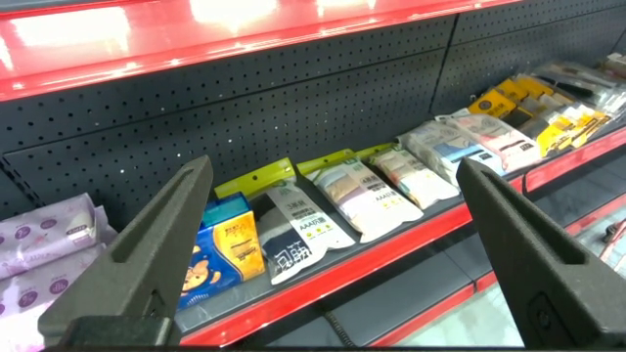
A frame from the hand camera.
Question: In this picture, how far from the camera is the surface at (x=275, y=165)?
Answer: Somewhere near 67.4 centimetres.

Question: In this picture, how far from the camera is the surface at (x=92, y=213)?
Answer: Somewhere near 52.1 centimetres.

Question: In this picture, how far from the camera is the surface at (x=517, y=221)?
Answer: Somewhere near 9.4 centimetres.

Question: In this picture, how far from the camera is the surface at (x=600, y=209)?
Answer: Somewhere near 119.7 centimetres.

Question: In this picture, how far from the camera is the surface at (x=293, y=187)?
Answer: Somewhere near 63.5 centimetres.

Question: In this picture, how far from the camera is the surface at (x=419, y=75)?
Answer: Somewhere near 74.9 centimetres.

